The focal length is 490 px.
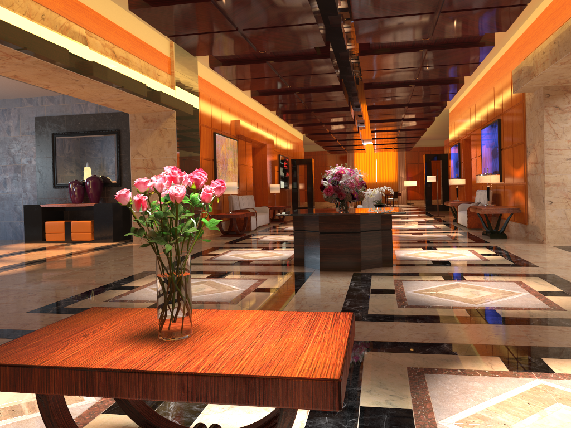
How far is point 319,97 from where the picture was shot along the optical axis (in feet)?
39.4

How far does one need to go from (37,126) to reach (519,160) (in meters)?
10.9

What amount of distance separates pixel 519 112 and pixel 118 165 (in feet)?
28.8

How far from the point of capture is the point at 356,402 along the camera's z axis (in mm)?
2395

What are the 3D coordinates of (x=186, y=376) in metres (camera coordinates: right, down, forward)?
(-0.27, 0.50, 1.37)

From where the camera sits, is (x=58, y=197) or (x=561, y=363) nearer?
(x=561, y=363)

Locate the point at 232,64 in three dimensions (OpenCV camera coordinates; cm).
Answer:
(-93, -230, 875)

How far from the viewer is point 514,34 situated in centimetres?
1026

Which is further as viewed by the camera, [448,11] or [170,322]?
[448,11]

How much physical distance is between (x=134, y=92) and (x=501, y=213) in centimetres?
707

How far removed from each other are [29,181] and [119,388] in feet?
39.8

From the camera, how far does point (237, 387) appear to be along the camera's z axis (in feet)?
4.40

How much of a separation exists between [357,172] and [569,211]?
433 cm

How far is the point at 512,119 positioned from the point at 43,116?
1073 cm

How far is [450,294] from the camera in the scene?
474cm

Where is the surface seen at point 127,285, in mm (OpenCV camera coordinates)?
(-1802, 1042, 5632)

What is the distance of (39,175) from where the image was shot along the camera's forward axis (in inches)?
471

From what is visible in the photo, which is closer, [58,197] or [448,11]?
[448,11]

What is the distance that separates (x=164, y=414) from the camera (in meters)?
2.31

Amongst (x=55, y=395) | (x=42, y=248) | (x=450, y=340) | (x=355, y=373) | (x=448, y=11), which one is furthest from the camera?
(x=42, y=248)

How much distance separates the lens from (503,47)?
1113cm

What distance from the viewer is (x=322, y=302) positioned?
4.55 meters

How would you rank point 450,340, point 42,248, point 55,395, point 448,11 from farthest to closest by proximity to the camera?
point 42,248 → point 448,11 → point 450,340 → point 55,395
